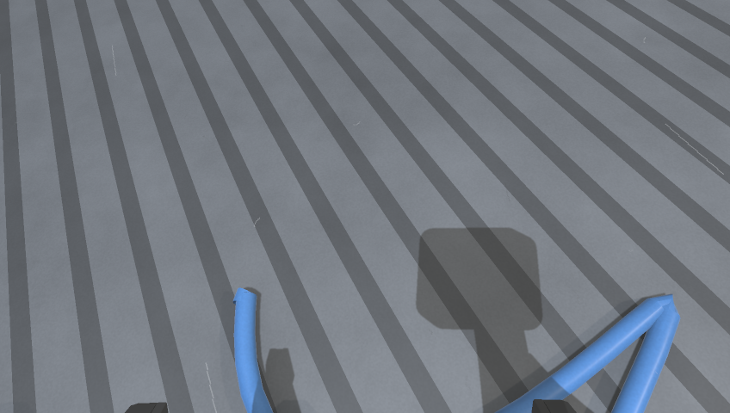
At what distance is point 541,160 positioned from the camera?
0.584 ft

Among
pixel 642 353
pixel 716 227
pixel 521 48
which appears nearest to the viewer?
pixel 642 353

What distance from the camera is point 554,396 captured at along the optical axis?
12.5cm

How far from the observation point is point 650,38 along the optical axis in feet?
0.693

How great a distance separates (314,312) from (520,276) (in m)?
0.072

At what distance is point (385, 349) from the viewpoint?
0.468ft

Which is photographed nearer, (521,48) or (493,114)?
(493,114)

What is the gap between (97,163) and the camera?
20.1 centimetres

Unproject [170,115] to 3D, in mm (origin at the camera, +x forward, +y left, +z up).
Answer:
(214, 94, 44)

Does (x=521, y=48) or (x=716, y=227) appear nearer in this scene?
(x=716, y=227)

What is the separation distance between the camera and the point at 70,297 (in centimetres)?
16.4

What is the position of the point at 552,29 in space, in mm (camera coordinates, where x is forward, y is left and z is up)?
(222, -94, 89)

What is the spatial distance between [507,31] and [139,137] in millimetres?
188

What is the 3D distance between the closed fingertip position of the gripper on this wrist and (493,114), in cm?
14.7

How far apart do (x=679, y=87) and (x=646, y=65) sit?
1.8cm

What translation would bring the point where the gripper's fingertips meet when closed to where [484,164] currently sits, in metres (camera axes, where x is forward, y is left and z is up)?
(0.094, -0.051, 0.056)

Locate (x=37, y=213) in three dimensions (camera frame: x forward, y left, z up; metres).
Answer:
(0.188, 0.139, -0.003)

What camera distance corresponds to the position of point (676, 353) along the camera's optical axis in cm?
13.4

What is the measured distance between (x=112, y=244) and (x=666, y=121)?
0.231m

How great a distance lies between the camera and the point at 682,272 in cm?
14.7

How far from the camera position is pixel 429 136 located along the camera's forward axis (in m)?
0.191

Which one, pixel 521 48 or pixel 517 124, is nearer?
pixel 517 124

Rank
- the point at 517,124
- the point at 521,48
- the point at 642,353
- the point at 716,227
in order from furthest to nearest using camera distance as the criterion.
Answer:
the point at 521,48, the point at 517,124, the point at 716,227, the point at 642,353

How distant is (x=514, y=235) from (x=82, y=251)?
0.548 ft
